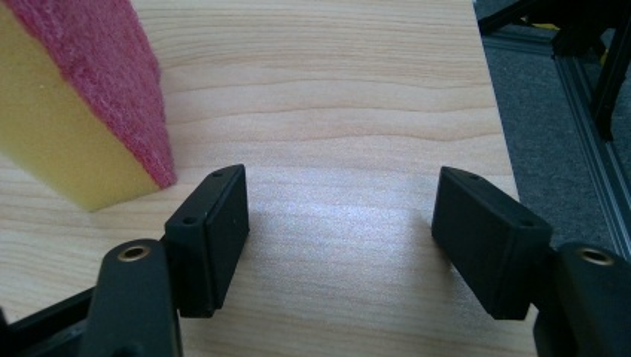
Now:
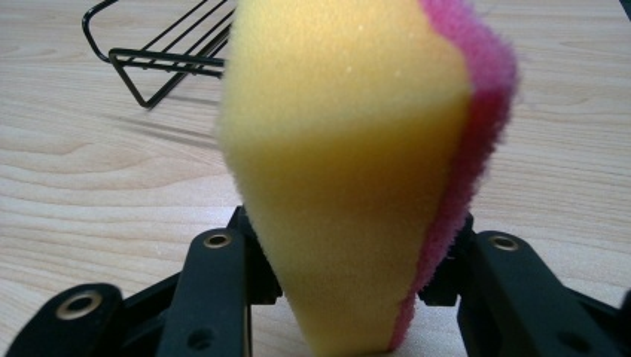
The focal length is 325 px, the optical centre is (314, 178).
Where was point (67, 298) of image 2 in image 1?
on the gripper
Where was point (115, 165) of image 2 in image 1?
out of view
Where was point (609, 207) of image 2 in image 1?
[390, 49]
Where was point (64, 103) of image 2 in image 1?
out of view
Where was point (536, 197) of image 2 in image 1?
[330, 46]
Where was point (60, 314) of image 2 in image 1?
on the gripper
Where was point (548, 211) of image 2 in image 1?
[338, 57]
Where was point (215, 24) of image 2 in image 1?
out of view
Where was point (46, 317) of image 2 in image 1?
on the gripper
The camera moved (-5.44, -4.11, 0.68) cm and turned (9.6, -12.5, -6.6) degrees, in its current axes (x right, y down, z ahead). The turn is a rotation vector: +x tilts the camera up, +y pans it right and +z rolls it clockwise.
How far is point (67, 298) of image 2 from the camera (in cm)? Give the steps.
Same point in image 1: it moves with the camera, so can't triangulate
Depth by eye ≈ 5.7 cm
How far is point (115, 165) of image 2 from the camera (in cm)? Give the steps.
Same point in image 1: out of view, so can't triangulate
Depth by eye ≈ 18.9 cm
